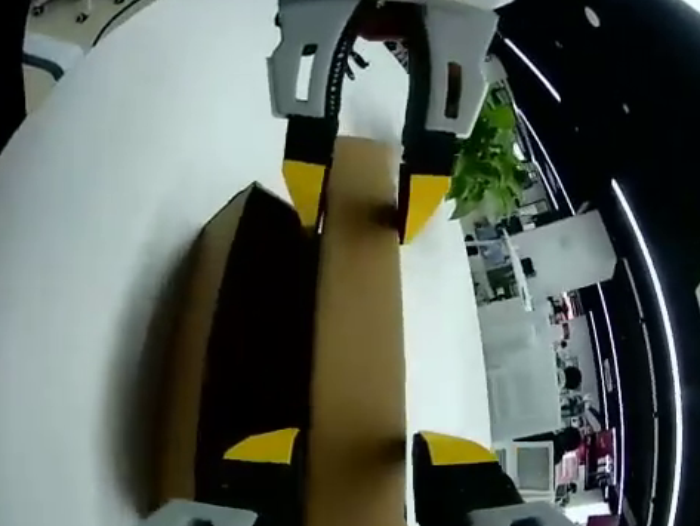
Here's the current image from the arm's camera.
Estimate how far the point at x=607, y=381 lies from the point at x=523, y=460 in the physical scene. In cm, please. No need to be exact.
Just about 355 cm.
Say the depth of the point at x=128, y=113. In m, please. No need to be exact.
Approximately 0.24 m.
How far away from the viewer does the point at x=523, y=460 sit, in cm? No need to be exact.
166 cm.
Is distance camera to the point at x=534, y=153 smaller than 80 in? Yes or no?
No
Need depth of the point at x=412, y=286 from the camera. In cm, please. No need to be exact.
That's 62 cm.
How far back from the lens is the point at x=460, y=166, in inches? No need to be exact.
I'd estimate 24 in.
